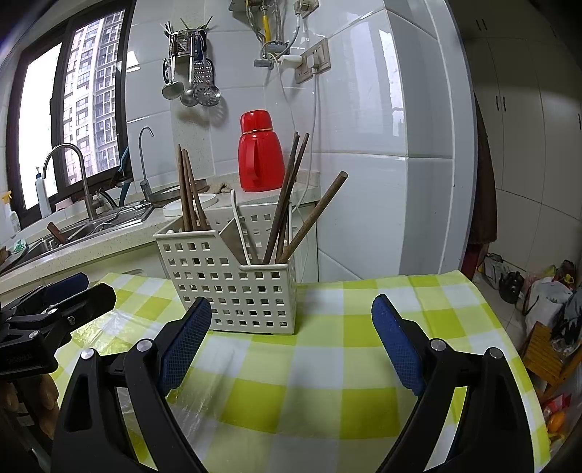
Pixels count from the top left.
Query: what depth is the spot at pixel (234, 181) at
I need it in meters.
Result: 0.814 meters.
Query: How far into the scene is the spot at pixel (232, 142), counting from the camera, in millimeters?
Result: 817 millimeters.
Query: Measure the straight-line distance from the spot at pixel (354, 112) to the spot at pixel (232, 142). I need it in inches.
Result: 22.5 inches.
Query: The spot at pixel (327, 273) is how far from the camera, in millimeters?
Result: 691 millimeters.
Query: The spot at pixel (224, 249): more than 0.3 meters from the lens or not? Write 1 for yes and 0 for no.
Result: 0
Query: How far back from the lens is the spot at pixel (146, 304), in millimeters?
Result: 329 millimeters.
